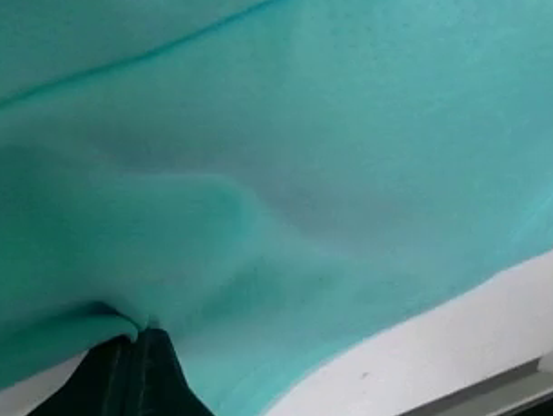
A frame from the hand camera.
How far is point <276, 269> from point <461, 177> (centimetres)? 4.1 centimetres
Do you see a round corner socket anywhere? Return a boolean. false
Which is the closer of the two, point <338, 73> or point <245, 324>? point <338, 73>
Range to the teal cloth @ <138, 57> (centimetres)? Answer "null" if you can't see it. 10.1 centimetres
